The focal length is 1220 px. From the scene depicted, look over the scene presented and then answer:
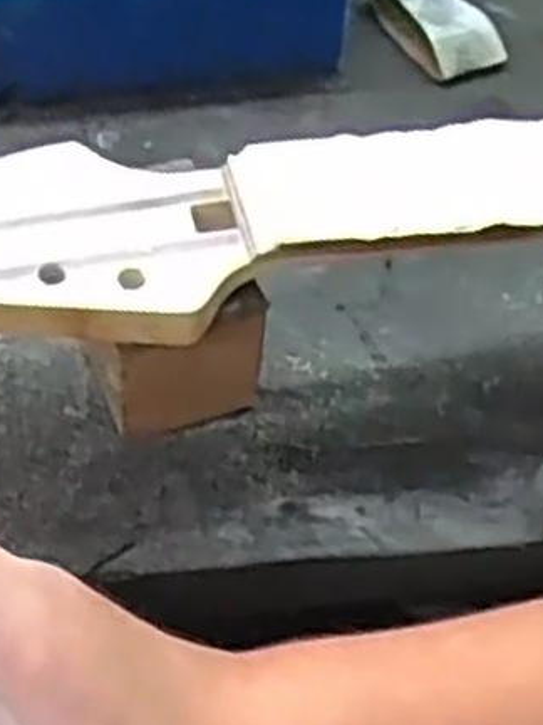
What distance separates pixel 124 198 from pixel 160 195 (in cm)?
1.1

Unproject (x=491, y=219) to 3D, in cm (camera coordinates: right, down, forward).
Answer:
(6.8, -4.4, 38.1)

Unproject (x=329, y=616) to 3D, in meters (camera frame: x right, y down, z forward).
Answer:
(0.020, 0.090, 0.430)

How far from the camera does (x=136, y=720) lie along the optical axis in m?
0.29

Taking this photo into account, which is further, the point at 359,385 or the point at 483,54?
the point at 483,54

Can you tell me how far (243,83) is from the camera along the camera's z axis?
53.9cm

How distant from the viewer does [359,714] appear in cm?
33.3

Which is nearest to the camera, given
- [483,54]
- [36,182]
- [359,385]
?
[36,182]

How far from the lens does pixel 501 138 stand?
40.9 centimetres

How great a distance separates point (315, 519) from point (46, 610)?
13.5cm

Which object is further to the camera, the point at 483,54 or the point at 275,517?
the point at 483,54

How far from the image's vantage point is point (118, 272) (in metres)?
0.36

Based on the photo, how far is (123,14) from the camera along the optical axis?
503 mm

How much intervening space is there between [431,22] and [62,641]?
361mm

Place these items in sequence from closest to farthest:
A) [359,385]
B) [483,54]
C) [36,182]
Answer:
[36,182] → [359,385] → [483,54]

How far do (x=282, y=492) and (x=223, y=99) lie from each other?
20.4 cm

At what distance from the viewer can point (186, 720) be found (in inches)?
11.96

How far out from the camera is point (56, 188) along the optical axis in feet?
1.27

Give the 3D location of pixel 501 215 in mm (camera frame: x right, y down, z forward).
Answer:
(71, -45, 382)

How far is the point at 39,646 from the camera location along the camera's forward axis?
0.28 m

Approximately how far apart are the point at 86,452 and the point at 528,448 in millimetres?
153

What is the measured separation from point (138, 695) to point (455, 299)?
0.738ft

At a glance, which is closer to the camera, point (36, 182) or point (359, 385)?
point (36, 182)
